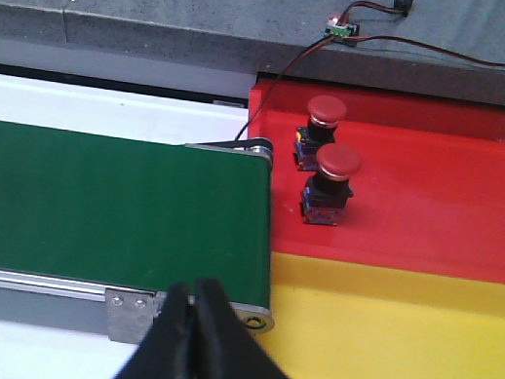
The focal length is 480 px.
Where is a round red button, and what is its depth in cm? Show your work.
Position in the image: (339, 160)
Edges: (318, 162), (361, 162)
Span in pixels = 361 - 318 = 43 px
Actual span ~ 3.6 cm
Depth = focal length * actual span / span in pixels = 480 * 3.6 / 43 = 40.2 cm
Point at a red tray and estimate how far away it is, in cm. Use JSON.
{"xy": [425, 211], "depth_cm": 48.2}
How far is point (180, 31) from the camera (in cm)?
51.6
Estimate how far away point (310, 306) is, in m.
0.397
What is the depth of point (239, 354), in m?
0.081
